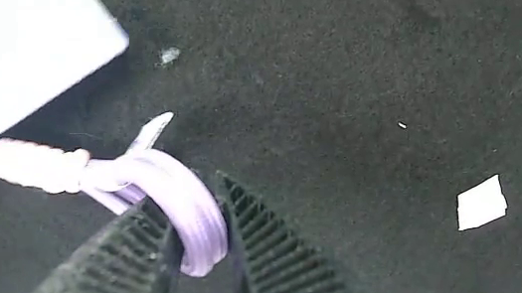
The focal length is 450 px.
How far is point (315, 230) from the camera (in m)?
0.211
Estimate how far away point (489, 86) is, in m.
0.201
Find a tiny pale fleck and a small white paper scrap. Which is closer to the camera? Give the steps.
Tiny pale fleck: pixel (168, 55), depth: about 18.3 cm
Small white paper scrap: pixel (479, 204), depth: about 21.6 cm
Comparison: 18.3 < 21.6
Closer to the camera: tiny pale fleck
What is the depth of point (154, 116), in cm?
18.9
